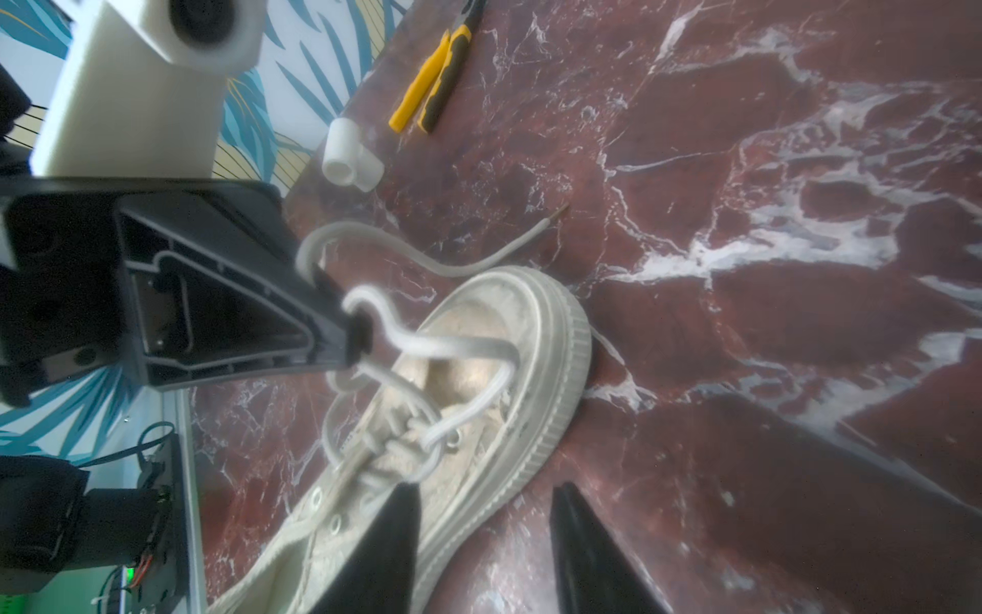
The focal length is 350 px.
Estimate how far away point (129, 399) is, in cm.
57.7
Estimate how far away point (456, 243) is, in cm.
28.2
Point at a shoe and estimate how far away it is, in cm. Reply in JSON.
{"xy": [468, 414], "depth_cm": 15.3}
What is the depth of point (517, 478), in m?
0.167
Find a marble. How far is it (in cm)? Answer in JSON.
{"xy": [752, 141], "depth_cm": 18.2}
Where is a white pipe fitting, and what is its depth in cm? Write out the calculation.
Position in the image: (349, 167)
Opposite edges: (325, 147), (380, 161)
Size in pixels = √((380 − 325)² + (161 − 147)²) = 57 px
Real size ≈ 5.7 cm
Depth = focal length × real size / size in pixels = 350 × 5.7 / 57 = 35.0 cm
